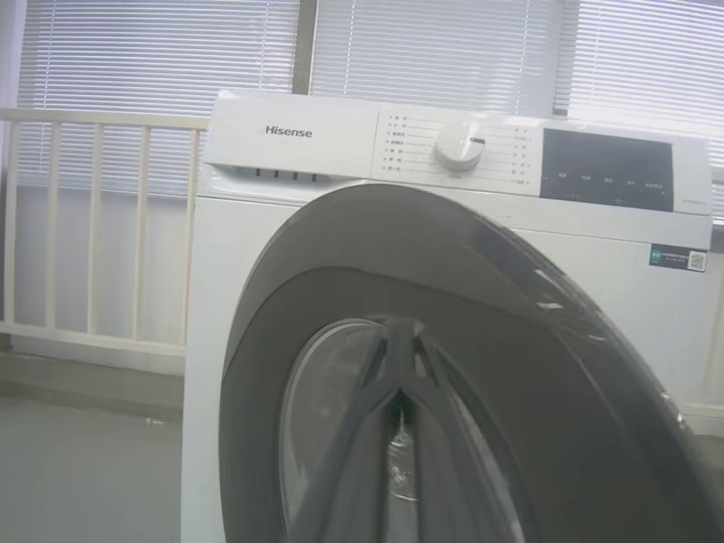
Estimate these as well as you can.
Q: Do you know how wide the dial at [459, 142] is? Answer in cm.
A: ~5.7 cm
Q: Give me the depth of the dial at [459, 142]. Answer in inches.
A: ~16.3 in
